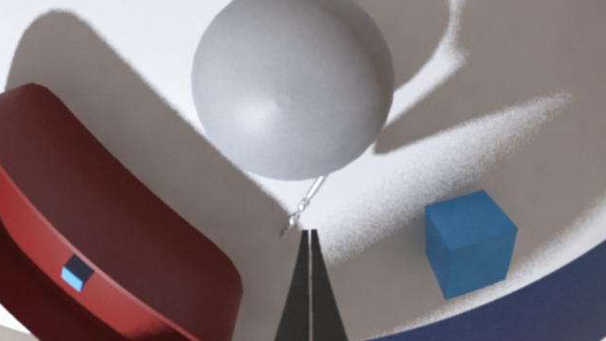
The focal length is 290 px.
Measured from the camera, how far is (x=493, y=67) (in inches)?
4.56

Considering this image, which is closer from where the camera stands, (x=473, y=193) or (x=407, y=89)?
(x=407, y=89)

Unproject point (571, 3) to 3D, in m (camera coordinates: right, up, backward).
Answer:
(0.154, 0.096, -0.092)

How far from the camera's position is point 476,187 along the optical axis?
0.145 metres

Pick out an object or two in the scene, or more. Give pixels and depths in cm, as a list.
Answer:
- cube (77,272): 16.8 cm
- block (468,242): 11.6 cm
- bin (98,234): 10.8 cm
- ball (292,84): 6.1 cm

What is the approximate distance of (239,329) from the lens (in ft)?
0.689

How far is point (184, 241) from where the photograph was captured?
14.9 centimetres

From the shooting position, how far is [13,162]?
8.5cm

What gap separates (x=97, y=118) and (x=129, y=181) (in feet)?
0.138

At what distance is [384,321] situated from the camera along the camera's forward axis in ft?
0.653

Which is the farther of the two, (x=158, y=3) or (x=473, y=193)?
(x=473, y=193)

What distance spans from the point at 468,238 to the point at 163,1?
0.600 ft

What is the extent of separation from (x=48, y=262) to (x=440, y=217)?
1.093 feet

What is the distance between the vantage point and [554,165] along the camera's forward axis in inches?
5.38

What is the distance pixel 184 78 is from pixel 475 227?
15.9 centimetres

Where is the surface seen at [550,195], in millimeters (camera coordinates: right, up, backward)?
(171, -18, -147)

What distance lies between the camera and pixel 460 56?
115 mm

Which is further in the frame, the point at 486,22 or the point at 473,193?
the point at 473,193
